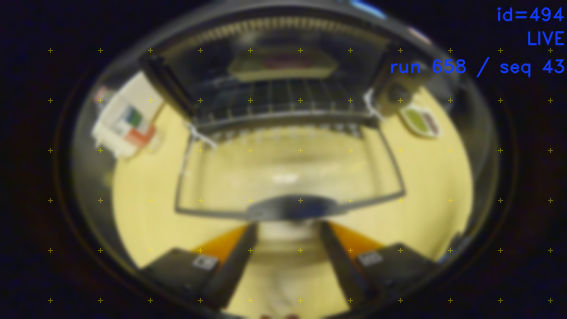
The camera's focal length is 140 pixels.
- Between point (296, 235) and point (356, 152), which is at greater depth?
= point (356, 152)
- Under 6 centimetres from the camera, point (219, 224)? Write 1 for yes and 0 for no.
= 0
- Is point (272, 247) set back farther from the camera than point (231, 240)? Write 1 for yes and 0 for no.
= 1
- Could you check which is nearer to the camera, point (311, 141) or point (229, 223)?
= point (229, 223)
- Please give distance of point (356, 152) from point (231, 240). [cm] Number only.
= 19.2
